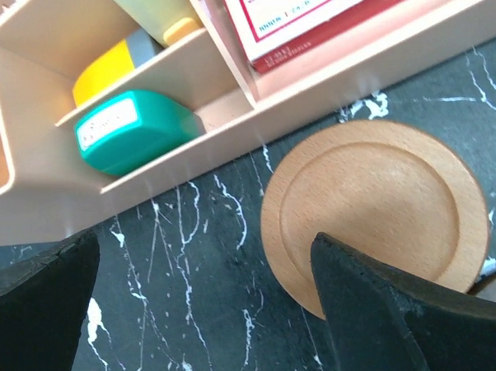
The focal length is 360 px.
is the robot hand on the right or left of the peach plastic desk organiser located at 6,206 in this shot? Right
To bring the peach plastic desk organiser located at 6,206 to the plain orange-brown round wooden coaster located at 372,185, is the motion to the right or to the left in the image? Right
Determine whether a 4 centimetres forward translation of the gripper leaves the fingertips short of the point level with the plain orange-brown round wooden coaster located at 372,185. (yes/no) No
